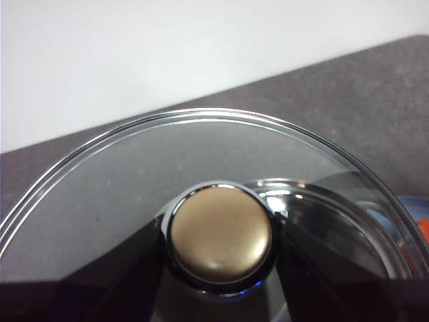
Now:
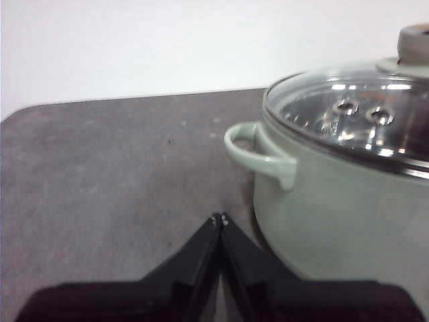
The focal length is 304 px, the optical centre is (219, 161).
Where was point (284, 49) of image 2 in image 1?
[199, 69]
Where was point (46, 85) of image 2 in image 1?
out of view
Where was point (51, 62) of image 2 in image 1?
out of view
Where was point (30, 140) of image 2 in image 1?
out of view
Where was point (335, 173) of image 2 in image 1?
out of view
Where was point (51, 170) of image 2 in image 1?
out of view
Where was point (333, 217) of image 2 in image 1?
out of view
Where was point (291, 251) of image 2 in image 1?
out of view
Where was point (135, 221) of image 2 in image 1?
out of view
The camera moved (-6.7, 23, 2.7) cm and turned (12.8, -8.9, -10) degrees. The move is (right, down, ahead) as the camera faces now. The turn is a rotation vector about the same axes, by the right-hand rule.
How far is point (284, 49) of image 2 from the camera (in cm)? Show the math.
In image 1: (199, 69)
Lens distortion: small
Corrected for the turn = (199, 69) rotated by (-12.8, 8.9, 10) degrees = (256, 141)
Parallax in y = 141 − 49 = 92 px
Pixels from centre = 141 − 161 = -20 px
Depth = (focal length × move down − pixels from centre × move ahead) ÷ parallax = (304 × 23 − (-20) × 2.7) ÷ 92 = (6992 − (-54)) ÷ 92 = 7046 ÷ 92 = 76.6 cm
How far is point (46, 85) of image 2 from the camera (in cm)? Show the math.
In image 1: out of view, so can't triangulate
Estimated depth ≈ 70.9 cm
